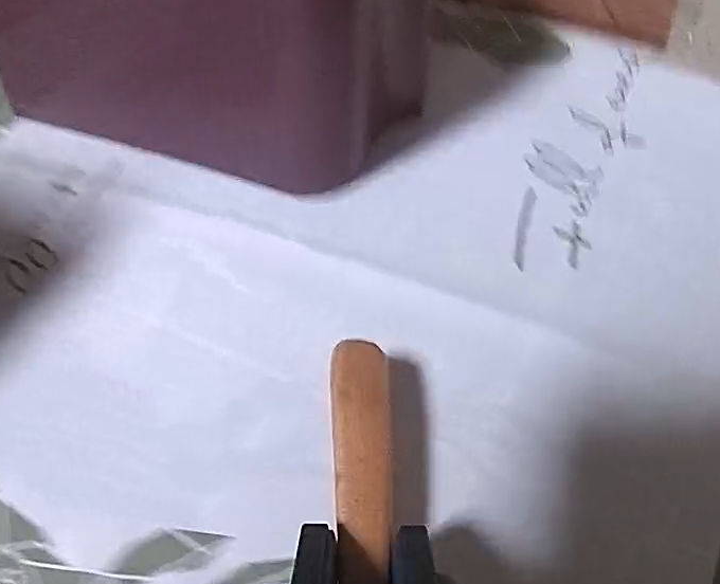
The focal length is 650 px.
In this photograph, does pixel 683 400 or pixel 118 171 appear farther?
pixel 118 171

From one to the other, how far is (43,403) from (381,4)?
0.15 metres

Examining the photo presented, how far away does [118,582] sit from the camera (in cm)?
13.0

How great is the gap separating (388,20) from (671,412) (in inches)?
5.54

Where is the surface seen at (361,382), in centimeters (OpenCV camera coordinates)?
(0.0, 2.0, 14.4)

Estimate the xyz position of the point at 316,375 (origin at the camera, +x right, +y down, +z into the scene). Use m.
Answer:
(-0.011, 0.021, 0.166)

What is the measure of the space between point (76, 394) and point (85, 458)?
2.1 centimetres

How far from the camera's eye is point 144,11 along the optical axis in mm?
186

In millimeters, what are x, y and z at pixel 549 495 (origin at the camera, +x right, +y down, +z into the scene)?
(44, 46, 141)

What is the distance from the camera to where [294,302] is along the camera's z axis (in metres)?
0.18

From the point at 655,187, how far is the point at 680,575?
5.52 inches

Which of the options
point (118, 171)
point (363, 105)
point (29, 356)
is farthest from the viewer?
point (118, 171)

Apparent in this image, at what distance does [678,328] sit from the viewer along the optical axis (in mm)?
173

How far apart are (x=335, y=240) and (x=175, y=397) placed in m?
0.07

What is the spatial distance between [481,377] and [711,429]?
0.06 meters

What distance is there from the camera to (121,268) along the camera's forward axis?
0.642 ft

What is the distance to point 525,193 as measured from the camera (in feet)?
0.70

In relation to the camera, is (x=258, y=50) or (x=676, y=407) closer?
(x=676, y=407)

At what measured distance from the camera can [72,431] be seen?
15.7cm

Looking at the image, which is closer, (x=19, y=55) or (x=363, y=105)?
(x=363, y=105)

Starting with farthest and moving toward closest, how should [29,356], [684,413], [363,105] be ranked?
[363,105] → [29,356] → [684,413]

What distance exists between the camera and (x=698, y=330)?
0.17 metres

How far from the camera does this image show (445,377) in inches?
6.47
